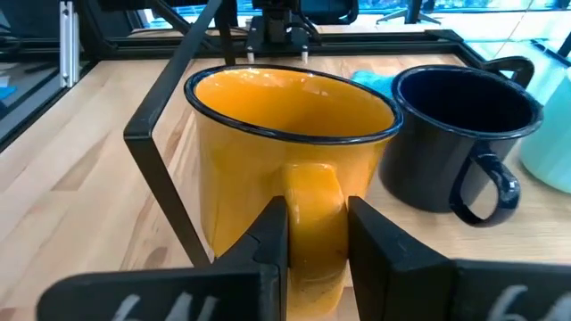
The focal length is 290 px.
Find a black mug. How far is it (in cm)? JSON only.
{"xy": [464, 134], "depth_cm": 18.2}
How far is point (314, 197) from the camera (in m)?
0.091
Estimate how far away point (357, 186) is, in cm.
12.0
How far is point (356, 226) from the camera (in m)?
0.085
